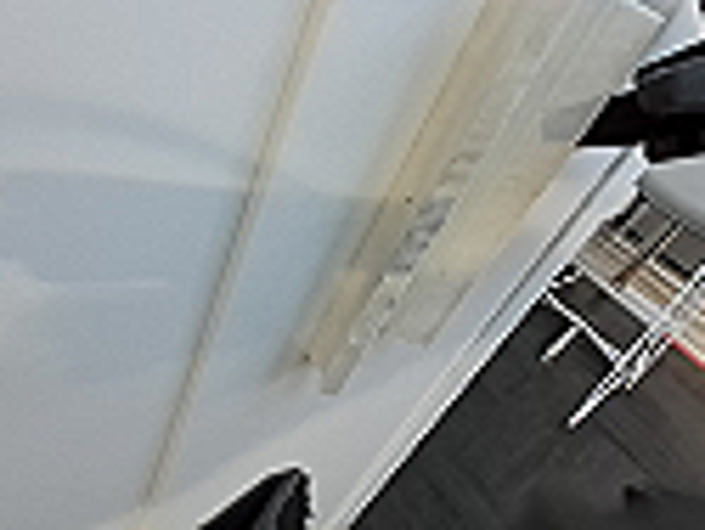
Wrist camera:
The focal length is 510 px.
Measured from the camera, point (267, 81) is 147 mm away.
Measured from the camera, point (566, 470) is 1546 mm away.
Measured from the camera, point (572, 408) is 1805 mm away.
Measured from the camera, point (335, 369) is 256 mm away.
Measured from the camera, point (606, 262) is 2309 mm away.
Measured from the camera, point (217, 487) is 359 mm away.
